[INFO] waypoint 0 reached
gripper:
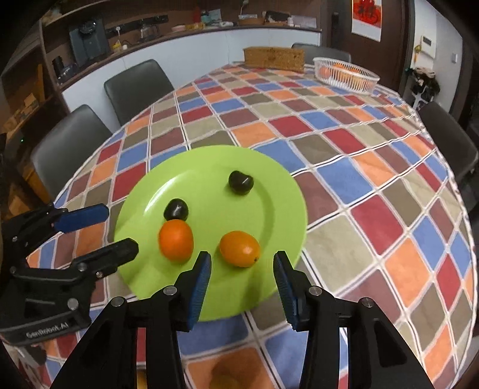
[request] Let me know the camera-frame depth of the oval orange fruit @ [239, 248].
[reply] 15.4cm
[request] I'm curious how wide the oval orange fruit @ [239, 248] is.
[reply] 3.8cm
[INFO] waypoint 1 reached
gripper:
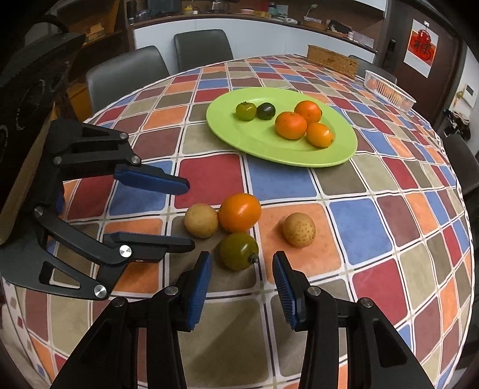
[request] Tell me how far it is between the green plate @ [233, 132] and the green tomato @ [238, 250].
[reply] 14.7cm
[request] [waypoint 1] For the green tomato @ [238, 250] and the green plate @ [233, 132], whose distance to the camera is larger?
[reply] The green plate
